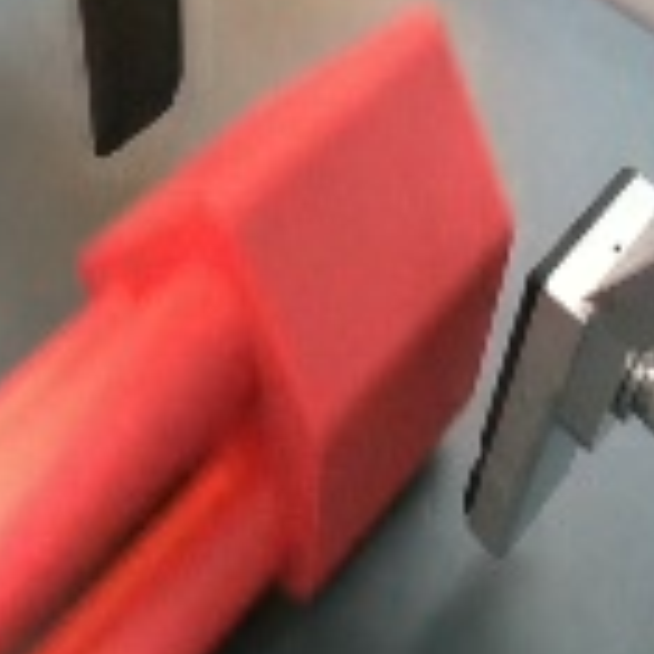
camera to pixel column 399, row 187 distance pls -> 5 inches.
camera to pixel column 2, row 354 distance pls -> 6 inches.
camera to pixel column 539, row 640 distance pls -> 6 inches.
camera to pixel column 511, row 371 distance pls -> 5 inches.
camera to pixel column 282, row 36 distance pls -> 9 inches.
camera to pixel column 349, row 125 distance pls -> 4 inches.
